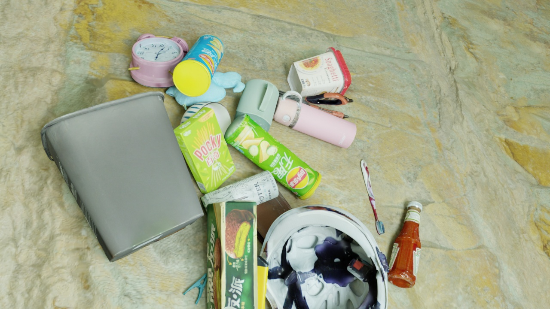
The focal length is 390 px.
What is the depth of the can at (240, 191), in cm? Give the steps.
Edge pixels: (205, 208), (275, 180)
Real size across the line of sight ≈ 14.8 cm
Size in the image = √((275 - 205)² + (208 - 180)²) = 75 px
Distance = focal length · real size / size in the image = 390 · 14.8 / 75 = 77.0 cm
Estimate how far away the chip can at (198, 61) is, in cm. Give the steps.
Edge pixels: (221, 41), (180, 92)
Real size across the line of sight ≈ 13.6 cm
Size in the image = √((221 - 180)² + (92 - 41)²) = 65 px
Distance = focal length · real size / size in the image = 390 · 13.6 / 65 = 81.6 cm
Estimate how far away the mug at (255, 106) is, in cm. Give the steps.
Edge pixels: (269, 81), (255, 122)
Real size across the line of sight ≈ 9.4 cm
Size in the image = √((269 - 255)² + (122 - 81)²) = 43 px
Distance = focal length · real size / size in the image = 390 · 9.4 / 43 = 85.3 cm
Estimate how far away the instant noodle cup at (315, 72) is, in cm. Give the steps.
Edge pixels: (286, 78), (351, 78)
Real size across the line of sight ≈ 15.9 cm
Size in the image = 351 - 286 = 65 px
Distance = focal length · real size / size in the image = 390 · 15.9 / 65 = 95.4 cm
